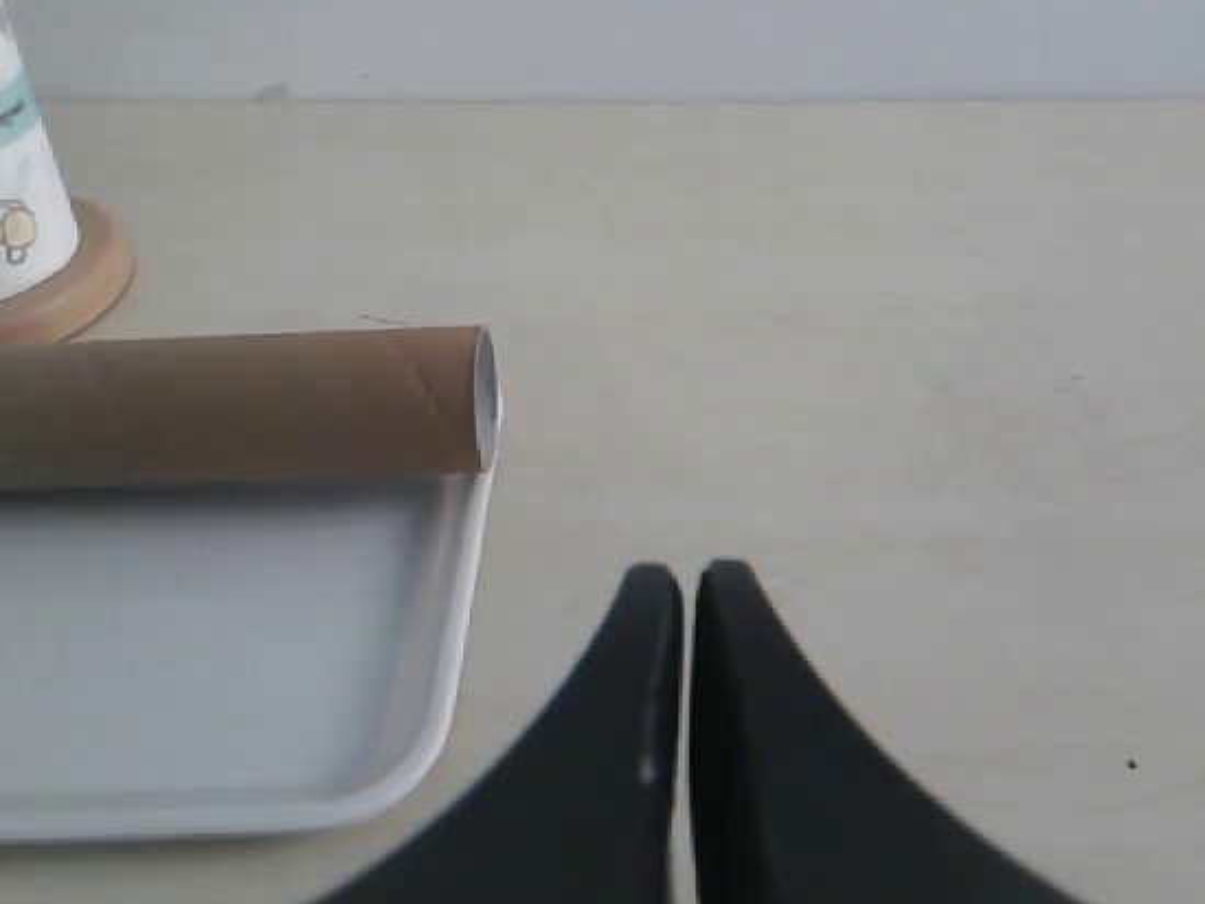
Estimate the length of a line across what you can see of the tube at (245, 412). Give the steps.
Actual span ≈ 4.7 cm
Edges: (242, 337), (248, 481)
Apparent span = sqrt((248 - 242)^2 + (481 - 337)^2) = 144 px
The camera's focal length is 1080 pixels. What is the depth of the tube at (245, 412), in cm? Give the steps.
Depth = focal length * actual span / apparent span = 1080 * 4.7 / 144 = 35.2 cm
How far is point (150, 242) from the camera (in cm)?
52.2
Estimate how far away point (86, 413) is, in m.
0.343
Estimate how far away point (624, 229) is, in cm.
53.9
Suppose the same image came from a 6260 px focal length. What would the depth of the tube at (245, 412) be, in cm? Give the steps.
Depth = focal length * actual span / apparent span = 6260 * 4.7 / 144 = 204.3 cm
